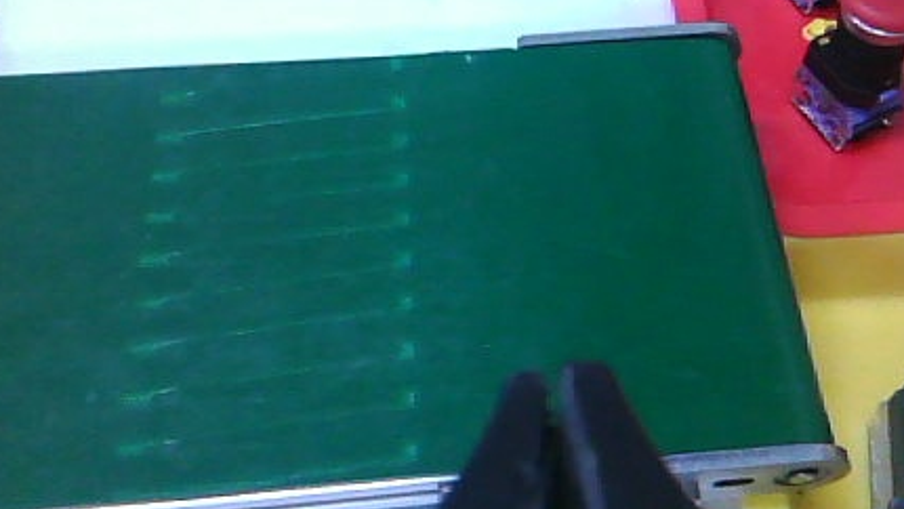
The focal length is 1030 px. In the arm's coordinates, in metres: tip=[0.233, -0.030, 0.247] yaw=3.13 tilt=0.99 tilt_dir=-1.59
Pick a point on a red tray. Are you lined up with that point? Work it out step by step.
Red tray: pixel (726, 3)
Spot straight below the gripper: below the image
Error right in the image ≈ 0.077 m
Error up in the image ≈ 0.293 m
Image right, in the arm's axes = (cos(yaw), sin(yaw)) = (cos(3.13), sin(3.13)) = (-1.000, 0.012)
Image up, in the arm's axes = (-sin(yaw), cos(yaw)) = (-0.012, -1.000)
Move = error right × image right + error up × image up = 0.077 × (-1.000, 0.012) + 0.293 × (-0.012, -1.000) = (-0.081, -0.292) m
New position = tip + move = (0.233, -0.030) + (-0.081, -0.292) = (0.152, -0.322) m
Length of the move = √((-0.081)² + (-0.292)²) = 0.303 m
Lined up (within 0.02 m)? 0.303 ≥ 0.02, so no
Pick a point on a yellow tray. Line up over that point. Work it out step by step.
Yellow tray: pixel (852, 320)
Spot straight below the gripper: below the image
Error right in the image ≈ 0.105 m
Error up in the image ≈ 0.135 m
Image right, in the arm's axes = (cos(yaw), sin(yaw)) = (cos(3.13), sin(3.13)) = (-1.000, 0.012)
Image up, in the arm's axes = (-sin(yaw), cos(yaw)) = (-0.012, -1.000)
Move = error right × image right + error up × image up = 0.105 × (-1.000, 0.012) + 0.135 × (-0.012, -1.000) = (-0.107, -0.134) m
New position = tip + move = (0.233, -0.030) + (-0.107, -0.134) = (0.126, -0.164) m
Length of the move = √((-0.107)² + (-0.134)²) = 0.171 m
Lined up already (within 0.02 m)? 0.171 ≥ 0.02, so no
